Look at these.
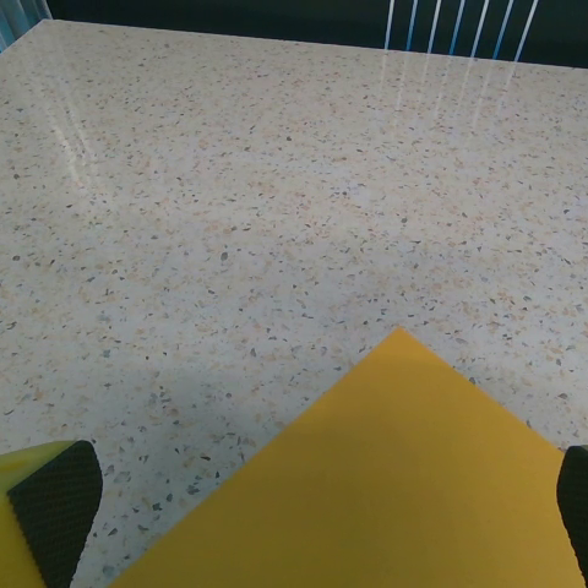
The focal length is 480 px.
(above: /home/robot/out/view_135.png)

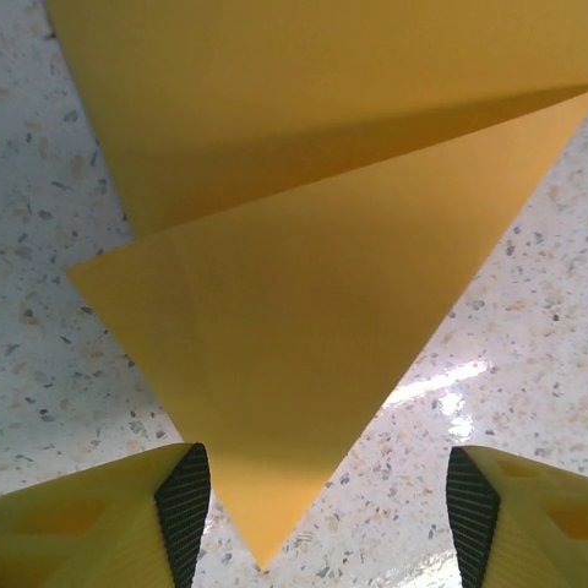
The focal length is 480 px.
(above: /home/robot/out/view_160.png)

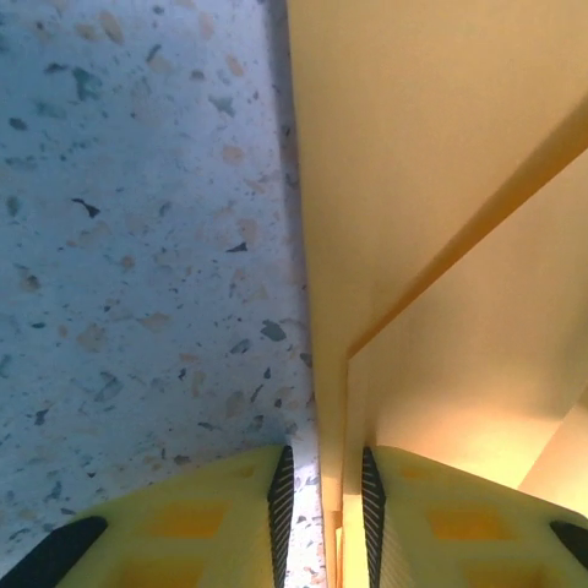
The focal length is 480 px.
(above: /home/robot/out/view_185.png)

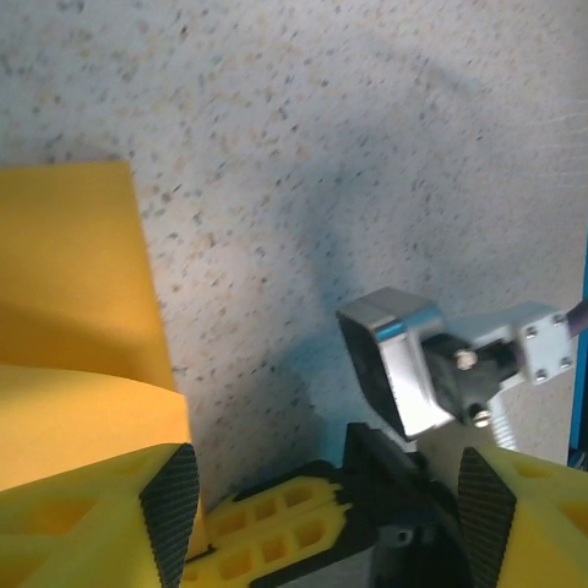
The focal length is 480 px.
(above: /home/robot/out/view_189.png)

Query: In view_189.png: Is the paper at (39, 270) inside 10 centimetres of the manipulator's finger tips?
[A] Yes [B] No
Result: A
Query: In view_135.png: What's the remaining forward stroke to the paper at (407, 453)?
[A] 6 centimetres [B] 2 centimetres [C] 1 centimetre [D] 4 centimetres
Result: A
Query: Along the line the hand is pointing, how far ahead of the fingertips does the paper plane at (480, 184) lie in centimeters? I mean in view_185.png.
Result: 1 centimetre.
